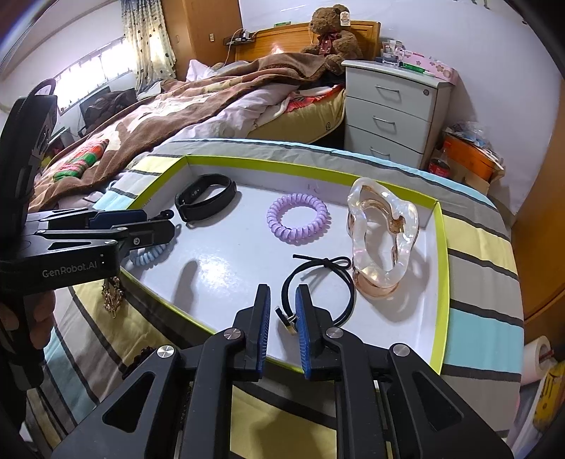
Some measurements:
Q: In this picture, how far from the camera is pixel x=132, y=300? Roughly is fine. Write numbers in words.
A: fifteen centimetres
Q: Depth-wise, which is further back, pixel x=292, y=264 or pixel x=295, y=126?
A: pixel x=295, y=126
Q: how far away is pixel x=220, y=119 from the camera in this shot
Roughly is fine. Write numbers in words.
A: fifty-five centimetres
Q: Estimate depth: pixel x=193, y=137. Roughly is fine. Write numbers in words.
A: fifty-one centimetres
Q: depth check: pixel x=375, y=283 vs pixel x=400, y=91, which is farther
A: pixel x=400, y=91
